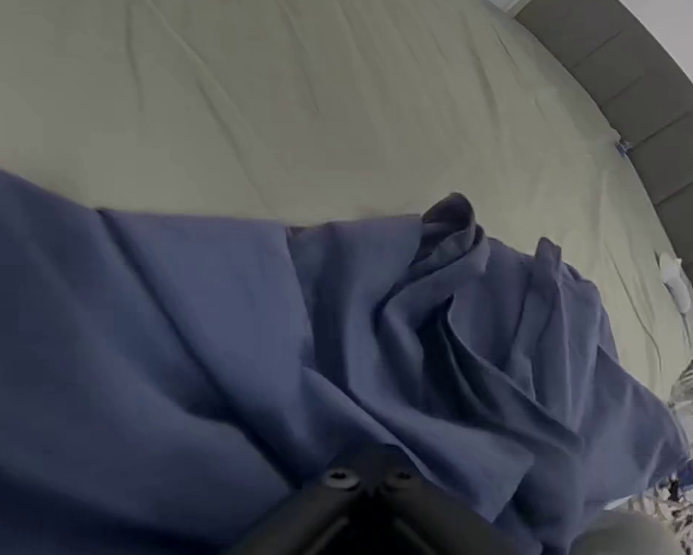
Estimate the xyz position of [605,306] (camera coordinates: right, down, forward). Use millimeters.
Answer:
(278, 33, 395)

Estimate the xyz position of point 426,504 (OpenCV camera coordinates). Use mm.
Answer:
(16, 47, 78)

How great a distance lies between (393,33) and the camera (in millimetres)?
356

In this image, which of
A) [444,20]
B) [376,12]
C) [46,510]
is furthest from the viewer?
[444,20]

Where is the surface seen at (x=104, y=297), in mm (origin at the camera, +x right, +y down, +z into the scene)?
(-70, 6, 109)

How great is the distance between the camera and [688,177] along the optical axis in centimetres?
77.7

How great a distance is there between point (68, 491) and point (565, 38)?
4.516 feet

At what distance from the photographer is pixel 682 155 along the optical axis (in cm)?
78.4

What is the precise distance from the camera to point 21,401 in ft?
0.289

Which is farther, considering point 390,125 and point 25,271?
point 390,125

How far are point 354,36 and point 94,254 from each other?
27.9cm

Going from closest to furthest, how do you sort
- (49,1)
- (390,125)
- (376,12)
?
(49,1) < (390,125) < (376,12)

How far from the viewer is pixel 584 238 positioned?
0.440 metres

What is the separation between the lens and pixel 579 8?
37.34 inches

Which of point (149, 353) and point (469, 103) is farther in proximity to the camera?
point (469, 103)

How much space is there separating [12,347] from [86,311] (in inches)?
0.96

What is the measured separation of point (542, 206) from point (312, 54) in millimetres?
272

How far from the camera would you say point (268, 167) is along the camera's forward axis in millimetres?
181

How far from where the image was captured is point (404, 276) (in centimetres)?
16.5

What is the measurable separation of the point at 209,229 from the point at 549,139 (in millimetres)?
560

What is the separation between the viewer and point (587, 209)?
0.507 m

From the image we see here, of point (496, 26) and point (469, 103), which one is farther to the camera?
point (496, 26)

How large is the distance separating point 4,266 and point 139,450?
0.063 meters
